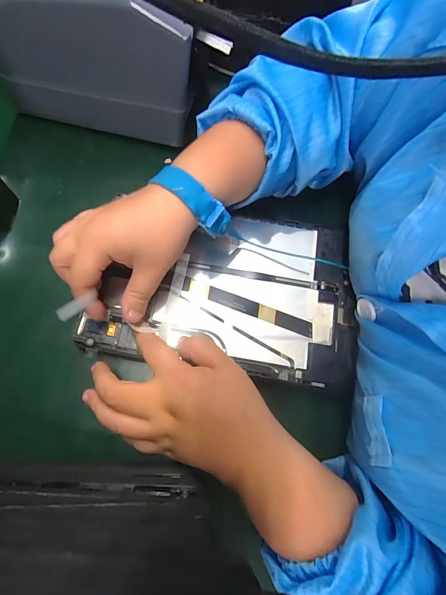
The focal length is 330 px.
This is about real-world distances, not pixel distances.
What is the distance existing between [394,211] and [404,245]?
3.7cm

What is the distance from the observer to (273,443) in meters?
0.217

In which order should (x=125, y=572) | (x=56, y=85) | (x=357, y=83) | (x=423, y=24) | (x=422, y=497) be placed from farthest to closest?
(x=56, y=85) → (x=357, y=83) → (x=423, y=24) → (x=422, y=497) → (x=125, y=572)

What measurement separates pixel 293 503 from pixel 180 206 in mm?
210

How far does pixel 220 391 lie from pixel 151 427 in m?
0.055

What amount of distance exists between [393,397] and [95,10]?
13.39 inches

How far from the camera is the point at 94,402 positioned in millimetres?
239

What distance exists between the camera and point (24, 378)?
0.277 m

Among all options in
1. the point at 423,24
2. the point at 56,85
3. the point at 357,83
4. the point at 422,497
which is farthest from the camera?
the point at 56,85

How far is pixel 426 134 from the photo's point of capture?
0.214 meters

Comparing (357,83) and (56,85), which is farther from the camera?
(56,85)

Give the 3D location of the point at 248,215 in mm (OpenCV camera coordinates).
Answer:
(21, -76, 314)

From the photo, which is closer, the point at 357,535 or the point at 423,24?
the point at 357,535

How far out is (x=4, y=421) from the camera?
26.5 centimetres

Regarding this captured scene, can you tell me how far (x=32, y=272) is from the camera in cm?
29.4

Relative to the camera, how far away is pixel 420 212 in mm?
200

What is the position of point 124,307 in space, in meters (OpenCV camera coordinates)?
(-0.077, 0.009, 0.245)

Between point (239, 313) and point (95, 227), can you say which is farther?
point (239, 313)

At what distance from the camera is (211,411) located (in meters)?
0.215

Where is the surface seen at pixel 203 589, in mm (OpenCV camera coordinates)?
(-5, 74, 80)

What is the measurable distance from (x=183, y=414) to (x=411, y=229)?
18.2 cm

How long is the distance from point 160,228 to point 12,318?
6.78 inches

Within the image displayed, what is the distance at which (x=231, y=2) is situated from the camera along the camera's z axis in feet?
1.154
